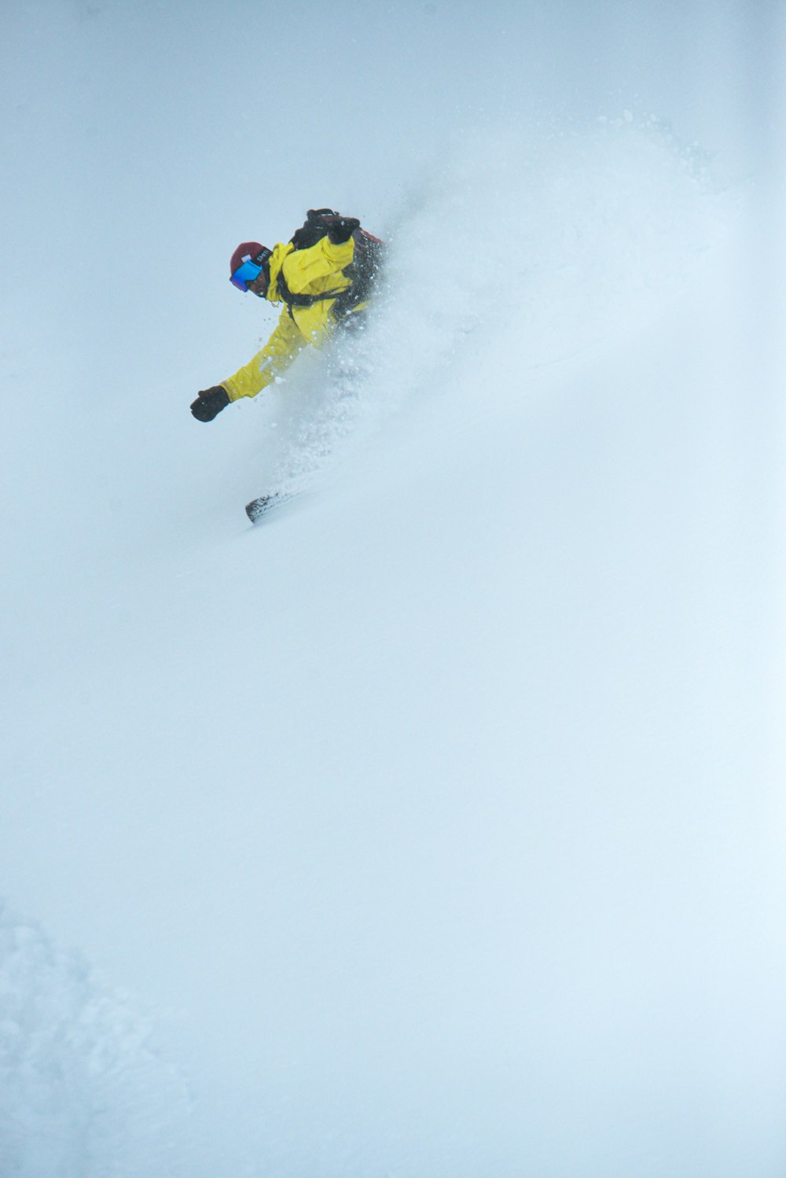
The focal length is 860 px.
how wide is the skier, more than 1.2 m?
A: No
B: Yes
A: No
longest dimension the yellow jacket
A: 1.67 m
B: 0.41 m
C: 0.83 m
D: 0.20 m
C: 0.83 m
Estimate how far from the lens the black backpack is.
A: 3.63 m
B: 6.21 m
A: 3.63 m
